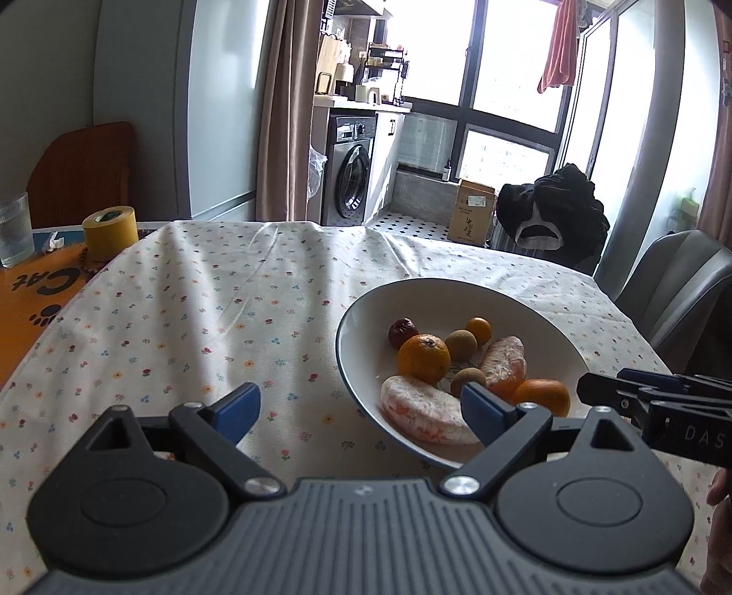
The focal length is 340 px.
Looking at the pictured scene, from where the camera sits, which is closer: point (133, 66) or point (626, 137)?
point (133, 66)

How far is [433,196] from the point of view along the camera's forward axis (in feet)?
8.551

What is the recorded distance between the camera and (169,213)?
843 mm

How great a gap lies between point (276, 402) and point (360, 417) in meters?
0.059

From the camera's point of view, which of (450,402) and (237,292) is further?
(237,292)

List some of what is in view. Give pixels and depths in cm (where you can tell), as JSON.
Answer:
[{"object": "yellow tape roll", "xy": [111, 231], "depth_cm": 33.6}, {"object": "orange mat", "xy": [41, 284]}, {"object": "red jujube", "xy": [403, 332], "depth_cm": 26.5}, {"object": "grey chair", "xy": [677, 284]}, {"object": "white bowl", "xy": [352, 316], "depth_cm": 25.7}]

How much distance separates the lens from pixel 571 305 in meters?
0.392

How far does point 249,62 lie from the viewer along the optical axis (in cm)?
81.0

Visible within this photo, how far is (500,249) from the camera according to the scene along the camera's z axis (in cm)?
121.9

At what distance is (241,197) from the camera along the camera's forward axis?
3.446 feet

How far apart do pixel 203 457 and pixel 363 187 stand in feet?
6.868

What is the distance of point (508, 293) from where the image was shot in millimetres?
395

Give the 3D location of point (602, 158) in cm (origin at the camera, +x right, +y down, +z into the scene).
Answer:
(127.8, -77.8, 134.8)

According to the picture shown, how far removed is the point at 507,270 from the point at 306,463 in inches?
15.28

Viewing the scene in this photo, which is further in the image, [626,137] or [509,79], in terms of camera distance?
[509,79]

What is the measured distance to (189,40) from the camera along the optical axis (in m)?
0.573

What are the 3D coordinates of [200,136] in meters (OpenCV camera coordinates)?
(-0.438, -0.458, 0.767)

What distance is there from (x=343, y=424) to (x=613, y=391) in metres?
0.166
